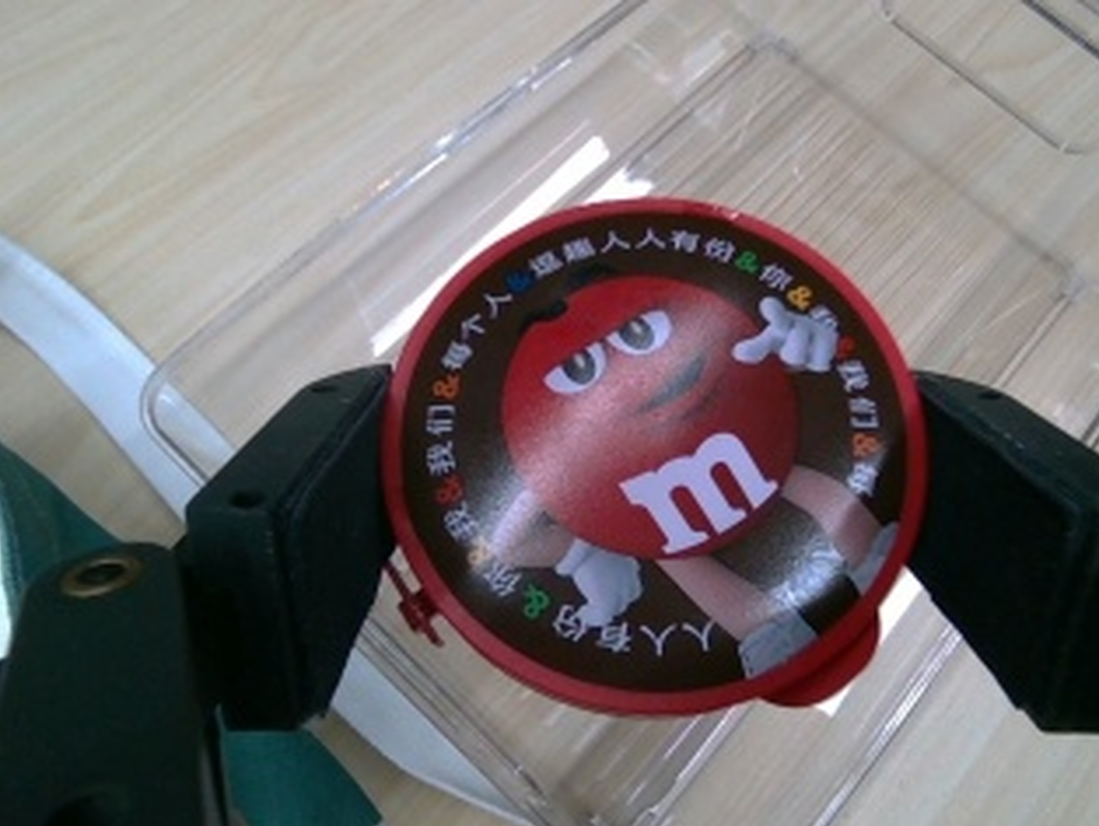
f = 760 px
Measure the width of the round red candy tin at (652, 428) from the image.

6.3 centimetres

